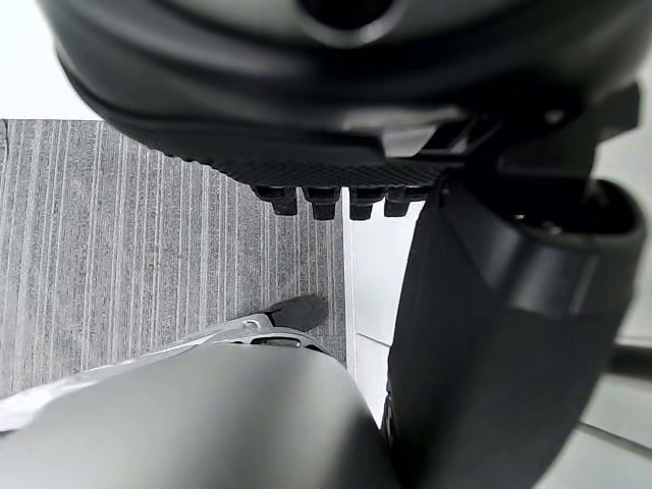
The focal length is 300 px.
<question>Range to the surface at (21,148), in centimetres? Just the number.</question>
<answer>54.1</answer>
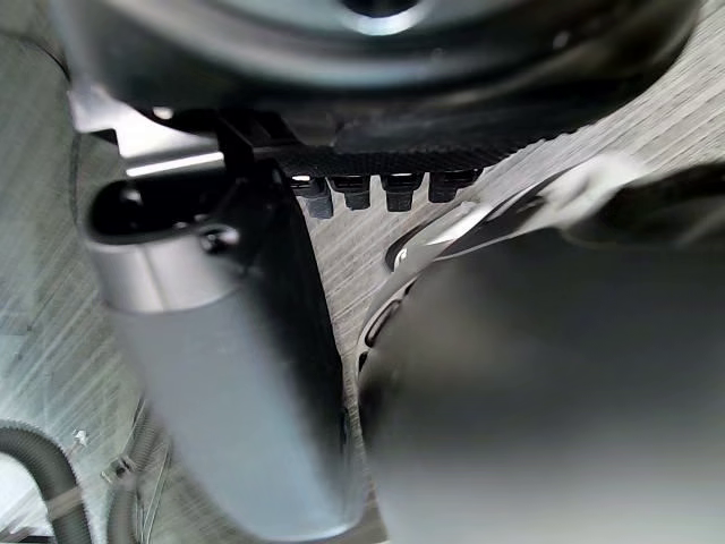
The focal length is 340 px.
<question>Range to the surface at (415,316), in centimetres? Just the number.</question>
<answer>13.6</answer>
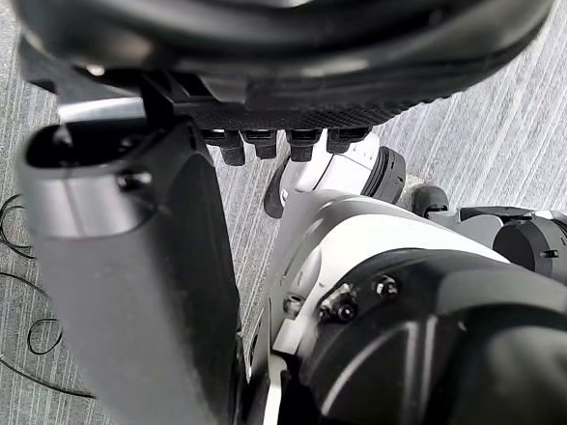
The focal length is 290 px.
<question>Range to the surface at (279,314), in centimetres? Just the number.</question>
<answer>8.9</answer>
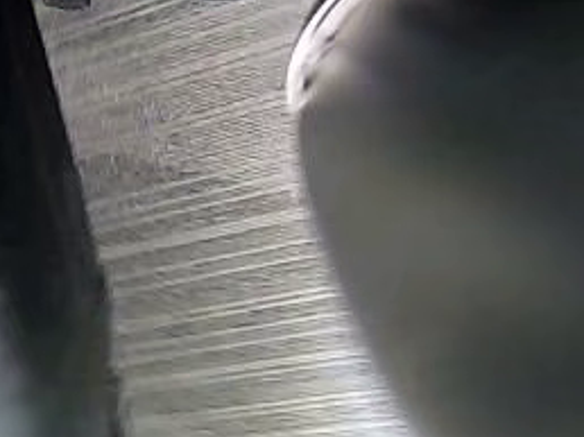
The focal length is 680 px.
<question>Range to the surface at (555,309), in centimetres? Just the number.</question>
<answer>13.5</answer>
